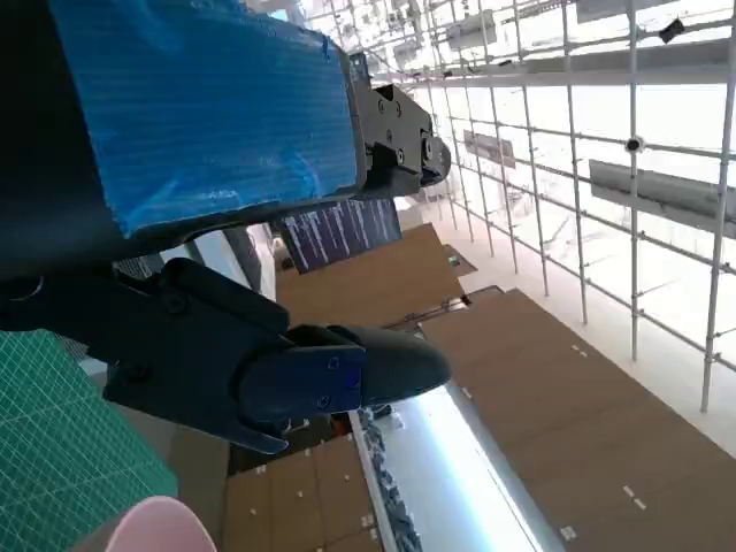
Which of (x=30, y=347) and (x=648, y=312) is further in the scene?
(x=648, y=312)

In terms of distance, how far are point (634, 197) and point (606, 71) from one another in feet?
3.071

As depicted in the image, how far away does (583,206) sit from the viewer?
3.977 m

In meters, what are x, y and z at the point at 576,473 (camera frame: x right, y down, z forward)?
(1.000, 0.924, 2.127)

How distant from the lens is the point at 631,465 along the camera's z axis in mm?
2092

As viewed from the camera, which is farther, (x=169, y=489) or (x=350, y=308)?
(x=350, y=308)

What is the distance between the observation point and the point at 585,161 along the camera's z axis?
3.808 meters

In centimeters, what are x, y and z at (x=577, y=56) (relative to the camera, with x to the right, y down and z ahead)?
(164.7, -173.1, 348.1)

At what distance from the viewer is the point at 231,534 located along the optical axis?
2087 millimetres

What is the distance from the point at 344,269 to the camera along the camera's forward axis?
344.3cm

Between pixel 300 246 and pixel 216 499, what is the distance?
1.570 metres

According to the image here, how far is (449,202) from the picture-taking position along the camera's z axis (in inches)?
225.75

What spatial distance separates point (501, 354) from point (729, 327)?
1.463m

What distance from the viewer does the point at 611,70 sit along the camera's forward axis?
321.7 centimetres

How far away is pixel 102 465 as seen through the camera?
420 millimetres

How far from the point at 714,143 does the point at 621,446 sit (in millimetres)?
1911

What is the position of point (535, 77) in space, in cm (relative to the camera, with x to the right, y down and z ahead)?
(148.3, -177.0, 393.5)

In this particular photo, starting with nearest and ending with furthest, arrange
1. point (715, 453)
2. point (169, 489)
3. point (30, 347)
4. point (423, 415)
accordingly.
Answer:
point (30, 347) → point (169, 489) → point (715, 453) → point (423, 415)

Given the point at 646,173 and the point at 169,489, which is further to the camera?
the point at 646,173

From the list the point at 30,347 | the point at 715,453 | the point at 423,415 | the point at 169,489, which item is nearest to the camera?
the point at 30,347

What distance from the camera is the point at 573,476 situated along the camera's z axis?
2.120 meters

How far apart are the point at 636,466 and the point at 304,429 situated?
5.647 ft

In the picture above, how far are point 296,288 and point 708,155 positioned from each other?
9.378ft
